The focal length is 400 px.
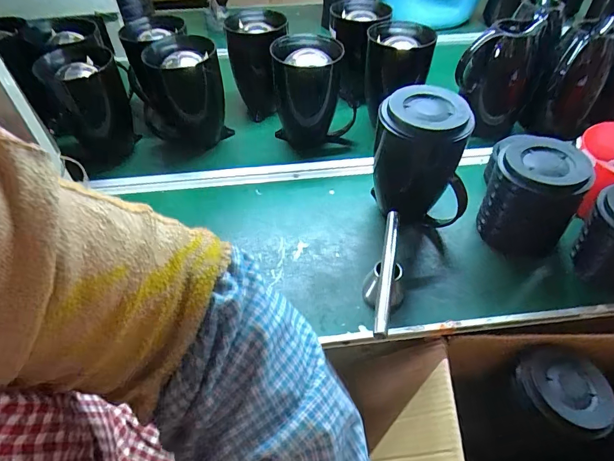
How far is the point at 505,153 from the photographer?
576 millimetres

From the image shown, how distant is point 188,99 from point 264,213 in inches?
11.17

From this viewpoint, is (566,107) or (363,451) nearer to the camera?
(363,451)

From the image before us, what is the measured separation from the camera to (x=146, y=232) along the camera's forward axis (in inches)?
8.50

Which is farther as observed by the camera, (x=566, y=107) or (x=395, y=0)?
(x=395, y=0)

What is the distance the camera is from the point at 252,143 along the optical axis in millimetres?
857

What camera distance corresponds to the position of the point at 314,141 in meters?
0.821

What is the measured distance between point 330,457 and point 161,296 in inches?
4.98

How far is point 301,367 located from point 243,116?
2.524 feet

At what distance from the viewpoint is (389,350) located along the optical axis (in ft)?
2.008

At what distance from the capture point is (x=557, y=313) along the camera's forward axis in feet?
1.793

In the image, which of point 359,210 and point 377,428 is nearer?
point 377,428

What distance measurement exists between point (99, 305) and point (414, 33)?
33.39 inches

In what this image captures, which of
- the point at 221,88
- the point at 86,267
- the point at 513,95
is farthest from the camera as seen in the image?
the point at 513,95

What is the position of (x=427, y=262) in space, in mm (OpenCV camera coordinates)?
(188, 50, 618)

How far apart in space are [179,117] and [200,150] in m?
0.084

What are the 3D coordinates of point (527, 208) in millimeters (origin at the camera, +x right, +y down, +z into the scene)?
(325, -32, 582)

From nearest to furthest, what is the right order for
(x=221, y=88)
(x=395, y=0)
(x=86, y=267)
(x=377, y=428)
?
(x=86, y=267) → (x=377, y=428) → (x=221, y=88) → (x=395, y=0)

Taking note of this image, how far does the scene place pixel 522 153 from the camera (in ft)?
1.889

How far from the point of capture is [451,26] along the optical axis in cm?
127.9

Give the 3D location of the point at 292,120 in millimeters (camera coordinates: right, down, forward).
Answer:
(-30, -225, 811)

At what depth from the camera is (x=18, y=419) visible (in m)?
0.191

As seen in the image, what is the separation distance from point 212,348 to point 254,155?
0.687 meters
